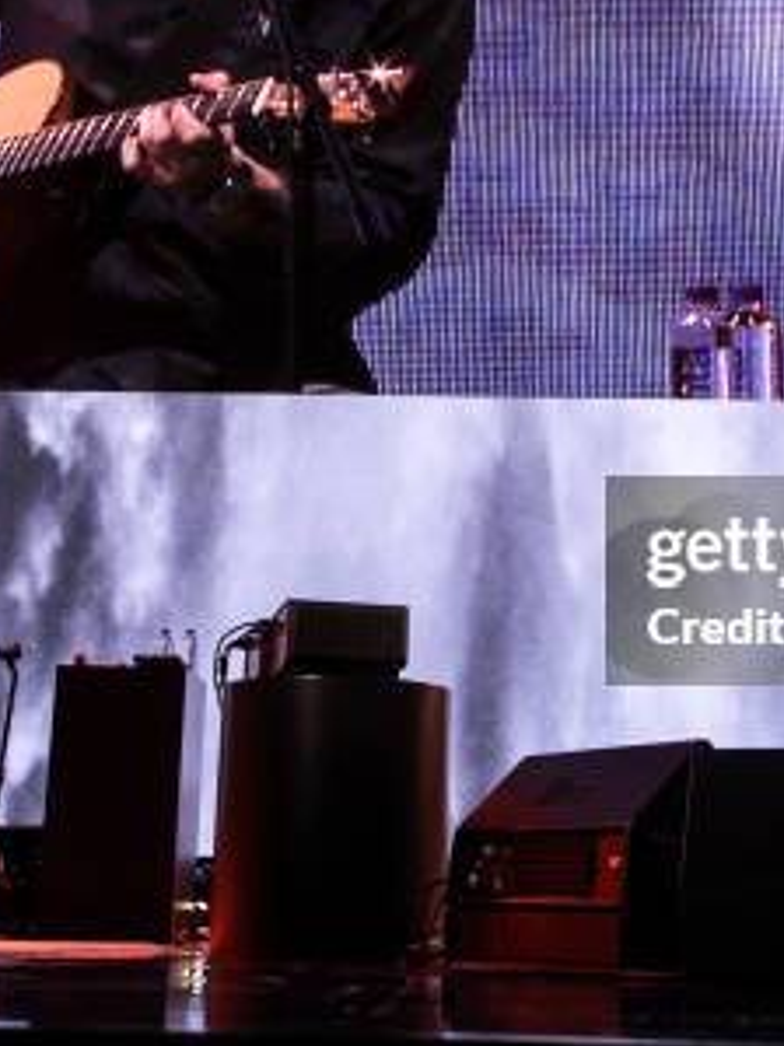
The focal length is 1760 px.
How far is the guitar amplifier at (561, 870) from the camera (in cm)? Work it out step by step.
Edges: (450, 857), (685, 857)
True size ≈ 28.7 cm
Size in pixels = 685 - 450 = 235 px
Distance = focal length · true size / size in pixels = 1760 · 28.7 / 235 = 214.9 cm
